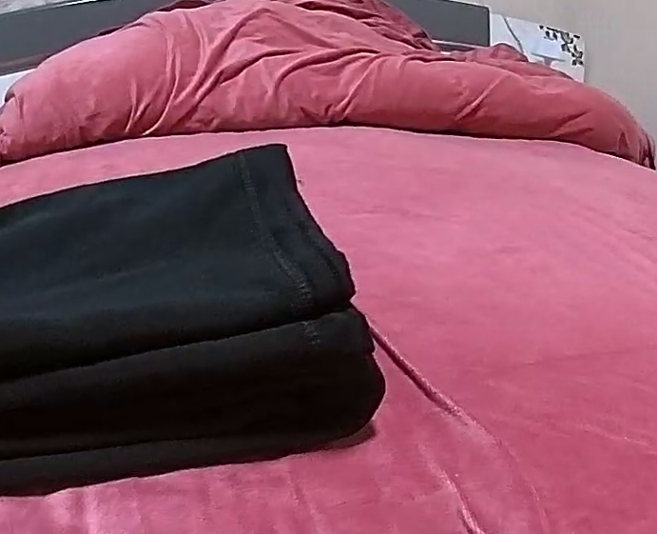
| depth at pixel [125, 183] (m) | 0.376 |
| distance from camera to the crumpled duvet at [307, 62] (m) | 1.229 |
| farthest of pixel [241, 68] and pixel [468, 164] | pixel [241, 68] |
